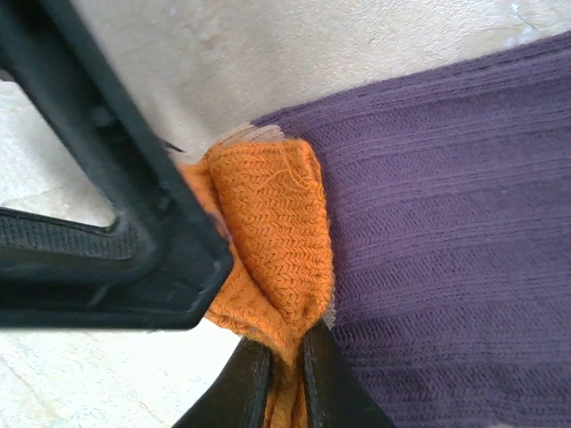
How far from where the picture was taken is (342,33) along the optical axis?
0.111 meters

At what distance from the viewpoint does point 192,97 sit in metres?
0.120

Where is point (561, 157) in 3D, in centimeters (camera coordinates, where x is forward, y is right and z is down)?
(9.3, 7.4, -1.4)

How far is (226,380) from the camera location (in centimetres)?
6.0

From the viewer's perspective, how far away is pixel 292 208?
8.7 centimetres

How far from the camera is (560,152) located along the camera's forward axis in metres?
0.093

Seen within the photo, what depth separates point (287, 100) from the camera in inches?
4.41

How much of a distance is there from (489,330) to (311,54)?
0.306ft

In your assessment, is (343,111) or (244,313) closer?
(244,313)

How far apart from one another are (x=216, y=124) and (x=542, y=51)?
3.84 inches

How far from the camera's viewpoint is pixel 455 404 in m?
0.082

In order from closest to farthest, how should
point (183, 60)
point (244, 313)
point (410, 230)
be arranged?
1. point (244, 313)
2. point (410, 230)
3. point (183, 60)

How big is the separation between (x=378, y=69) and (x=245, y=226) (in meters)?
0.064

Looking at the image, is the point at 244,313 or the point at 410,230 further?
the point at 410,230

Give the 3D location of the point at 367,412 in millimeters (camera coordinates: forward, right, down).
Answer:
(51, 12, 29)

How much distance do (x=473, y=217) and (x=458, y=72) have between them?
0.139 ft

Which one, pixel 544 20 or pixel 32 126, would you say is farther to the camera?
pixel 32 126

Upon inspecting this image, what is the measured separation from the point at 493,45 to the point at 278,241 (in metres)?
0.084

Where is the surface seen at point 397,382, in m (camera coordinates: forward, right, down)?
(0.086, 0.028, 0.042)

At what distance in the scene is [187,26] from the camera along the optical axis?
124 millimetres

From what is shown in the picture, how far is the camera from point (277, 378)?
2.83 inches

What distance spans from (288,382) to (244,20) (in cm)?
11.2

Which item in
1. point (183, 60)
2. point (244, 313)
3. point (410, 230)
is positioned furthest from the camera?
point (183, 60)
